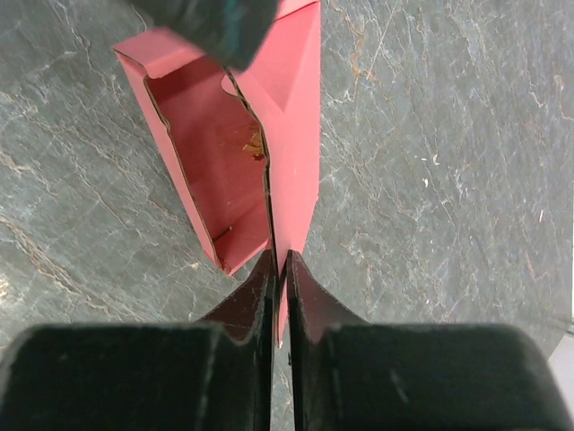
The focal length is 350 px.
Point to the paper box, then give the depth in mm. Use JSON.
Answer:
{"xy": [213, 153], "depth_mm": 159}

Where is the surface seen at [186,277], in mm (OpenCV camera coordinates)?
(-61, 38, 217)

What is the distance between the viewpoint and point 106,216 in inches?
7.28

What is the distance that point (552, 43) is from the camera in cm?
42.8

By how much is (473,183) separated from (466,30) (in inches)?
6.07

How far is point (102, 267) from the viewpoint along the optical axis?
0.189 metres

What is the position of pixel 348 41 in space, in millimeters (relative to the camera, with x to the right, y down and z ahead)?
(46, -127, 254)

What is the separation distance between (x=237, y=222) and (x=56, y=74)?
11.4cm

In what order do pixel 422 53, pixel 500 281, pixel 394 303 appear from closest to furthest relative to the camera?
pixel 422 53 → pixel 394 303 → pixel 500 281

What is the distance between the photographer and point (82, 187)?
0.177 m

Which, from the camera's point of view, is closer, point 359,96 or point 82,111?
point 82,111

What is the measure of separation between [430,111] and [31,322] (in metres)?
0.333

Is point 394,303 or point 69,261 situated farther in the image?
point 394,303

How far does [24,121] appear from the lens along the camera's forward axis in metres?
0.159

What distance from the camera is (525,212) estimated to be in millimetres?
472

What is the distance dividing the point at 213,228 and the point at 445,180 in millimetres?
262

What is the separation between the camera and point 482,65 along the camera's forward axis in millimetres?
354

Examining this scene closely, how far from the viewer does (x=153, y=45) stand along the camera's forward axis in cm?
11.3
